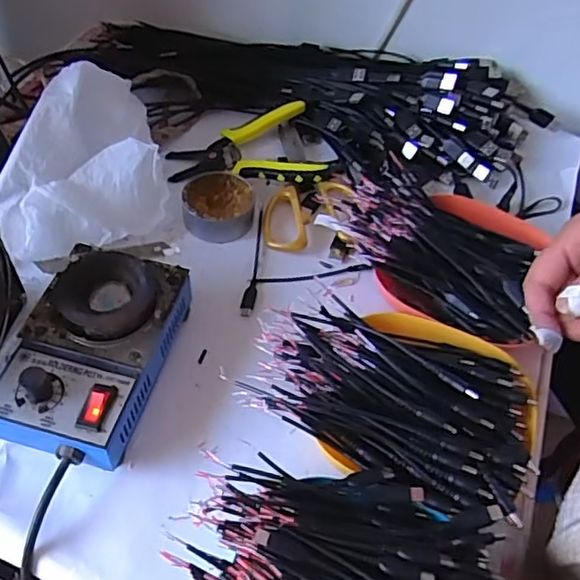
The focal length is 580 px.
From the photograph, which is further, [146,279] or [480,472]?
[146,279]

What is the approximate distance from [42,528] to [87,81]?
345 mm

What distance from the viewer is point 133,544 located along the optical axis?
345mm

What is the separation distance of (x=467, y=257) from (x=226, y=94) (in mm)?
311

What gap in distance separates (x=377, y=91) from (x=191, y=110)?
19.0 centimetres

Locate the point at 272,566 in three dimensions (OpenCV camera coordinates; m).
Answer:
(-0.010, 0.148, 0.304)

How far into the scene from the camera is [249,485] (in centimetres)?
34.2

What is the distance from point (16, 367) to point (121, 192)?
6.84 inches

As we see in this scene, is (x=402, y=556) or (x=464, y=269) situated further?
(x=464, y=269)

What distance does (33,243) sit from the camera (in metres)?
0.450

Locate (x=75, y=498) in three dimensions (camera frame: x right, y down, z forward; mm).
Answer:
(-138, 134, 358)

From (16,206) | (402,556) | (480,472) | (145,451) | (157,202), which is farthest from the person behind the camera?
(157,202)

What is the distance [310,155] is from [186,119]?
5.20 inches

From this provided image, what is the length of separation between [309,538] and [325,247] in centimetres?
26.2

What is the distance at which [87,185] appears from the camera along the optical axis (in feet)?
1.552

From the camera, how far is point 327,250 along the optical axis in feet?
1.675

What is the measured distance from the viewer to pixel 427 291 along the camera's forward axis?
44.5 cm

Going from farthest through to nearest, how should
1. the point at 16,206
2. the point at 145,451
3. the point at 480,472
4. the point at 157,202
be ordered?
1. the point at 157,202
2. the point at 16,206
3. the point at 145,451
4. the point at 480,472

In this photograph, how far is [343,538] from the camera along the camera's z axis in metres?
0.319

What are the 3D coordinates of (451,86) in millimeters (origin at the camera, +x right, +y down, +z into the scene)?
(163, -206, 614)

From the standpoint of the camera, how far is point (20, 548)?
1.100 ft

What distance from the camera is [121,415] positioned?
36.0 cm

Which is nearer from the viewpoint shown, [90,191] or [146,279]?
[146,279]
